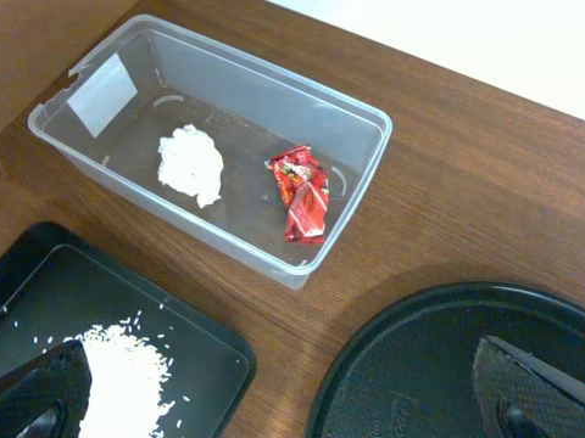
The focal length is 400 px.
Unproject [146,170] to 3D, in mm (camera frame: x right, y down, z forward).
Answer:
(-171, -56, 461)

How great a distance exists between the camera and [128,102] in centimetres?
47.7

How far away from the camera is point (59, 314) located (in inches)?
15.17

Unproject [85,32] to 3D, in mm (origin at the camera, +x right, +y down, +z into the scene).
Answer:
(-286, -259, 538)

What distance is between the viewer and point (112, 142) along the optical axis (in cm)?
47.1

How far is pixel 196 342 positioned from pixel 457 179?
0.34m

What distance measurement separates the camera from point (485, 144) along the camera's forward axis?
0.49 meters

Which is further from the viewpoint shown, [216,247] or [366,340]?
[216,247]

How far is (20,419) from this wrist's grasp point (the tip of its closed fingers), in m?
0.05

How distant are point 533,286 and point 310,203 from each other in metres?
0.25

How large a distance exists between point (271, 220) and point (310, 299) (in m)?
0.10

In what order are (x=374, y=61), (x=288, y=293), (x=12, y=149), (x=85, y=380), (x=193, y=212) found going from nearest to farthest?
(x=85, y=380), (x=288, y=293), (x=193, y=212), (x=12, y=149), (x=374, y=61)

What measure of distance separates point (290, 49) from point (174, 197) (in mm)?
277

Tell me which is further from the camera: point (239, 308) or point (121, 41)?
point (121, 41)

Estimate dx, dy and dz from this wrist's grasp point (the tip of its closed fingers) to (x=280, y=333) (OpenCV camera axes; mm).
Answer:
(-9, 79, 293)

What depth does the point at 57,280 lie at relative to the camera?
400 mm

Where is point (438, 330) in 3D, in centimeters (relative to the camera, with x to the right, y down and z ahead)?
(14.1, 10.9, 38.6)

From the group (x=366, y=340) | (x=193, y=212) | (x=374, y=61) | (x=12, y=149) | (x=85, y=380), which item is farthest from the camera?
(x=374, y=61)

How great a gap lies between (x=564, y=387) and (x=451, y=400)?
1.106 ft

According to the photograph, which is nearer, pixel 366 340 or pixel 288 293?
pixel 366 340

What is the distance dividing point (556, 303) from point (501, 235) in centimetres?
8.7

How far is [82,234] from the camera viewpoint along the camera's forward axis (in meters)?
0.43

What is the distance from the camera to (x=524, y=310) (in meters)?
0.40

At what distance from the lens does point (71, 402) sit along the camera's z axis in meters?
0.09

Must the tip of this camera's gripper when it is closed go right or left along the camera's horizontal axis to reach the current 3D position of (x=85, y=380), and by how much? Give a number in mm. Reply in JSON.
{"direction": "left", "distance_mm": 47}

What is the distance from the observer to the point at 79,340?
0.38m

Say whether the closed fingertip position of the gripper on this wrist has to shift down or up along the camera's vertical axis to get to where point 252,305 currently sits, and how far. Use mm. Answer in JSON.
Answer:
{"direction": "down", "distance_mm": 54}
